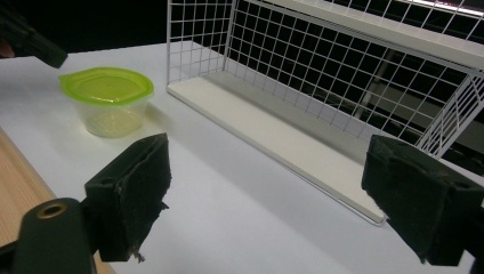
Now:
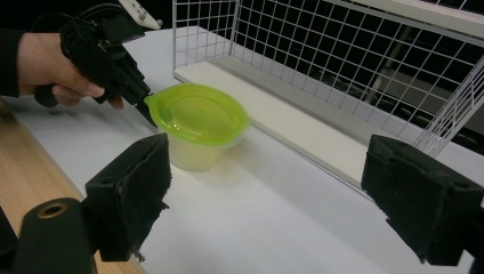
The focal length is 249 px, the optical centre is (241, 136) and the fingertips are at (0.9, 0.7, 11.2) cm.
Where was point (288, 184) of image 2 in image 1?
[278, 200]
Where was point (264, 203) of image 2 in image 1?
[253, 218]
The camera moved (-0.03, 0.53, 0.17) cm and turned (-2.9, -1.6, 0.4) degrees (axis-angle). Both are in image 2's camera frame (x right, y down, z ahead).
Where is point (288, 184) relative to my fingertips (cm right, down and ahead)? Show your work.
Match in image 1: (278, 200)
Lens distortion: small
With the camera's turn undone = (278, 200) rotated by (2.9, 1.6, -0.4) degrees = (285, 187)
Parallax in x = 285 - 288 = -3 px, too small to triangulate
Estimated depth ≈ 29.7 cm
Right of the camera = (x - centre x) × depth / focal length = (288 - 241) × 29.7 / 249 = 5.6 cm
Down from the camera = (y - centre y) × depth / focal length = (184 - 136) × 29.7 / 249 = 5.7 cm
Offset = (right, down, depth) - fingertips = (5.6, 5.7, 29.7) - (0.9, 0.7, 11.2) = (4.7, 5.0, 18.5) cm
Would closing now pinch that exact spot? no
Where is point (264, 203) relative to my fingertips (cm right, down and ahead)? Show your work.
Match in image 1: (253, 218)
Lens distortion: small
With the camera's turn undone = (253, 218) rotated by (2.9, 1.6, -0.4) degrees = (260, 204)
Parallax in x = 260 - 264 = -4 px, too small to triangulate
Estimated depth ≈ 26.8 cm
Right of the camera = (x - centre x) × depth / focal length = (264 - 241) × 26.8 / 249 = 2.5 cm
Down from the camera = (y - centre y) × depth / focal length = (203 - 136) × 26.8 / 249 = 7.2 cm
Offset = (right, down, depth) - fingertips = (2.5, 7.2, 26.8) - (0.9, 0.7, 11.2) = (1.6, 6.5, 15.6) cm
Would closing now pinch that exact spot? no
